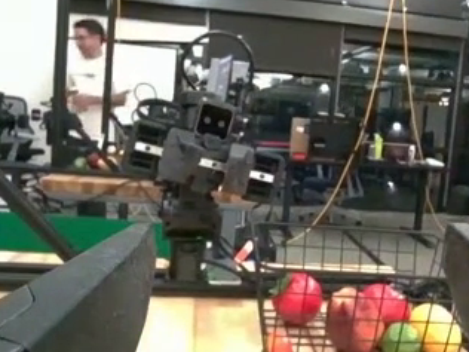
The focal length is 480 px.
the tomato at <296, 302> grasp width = 6.5 cm.
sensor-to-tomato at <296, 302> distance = 64.1 cm.
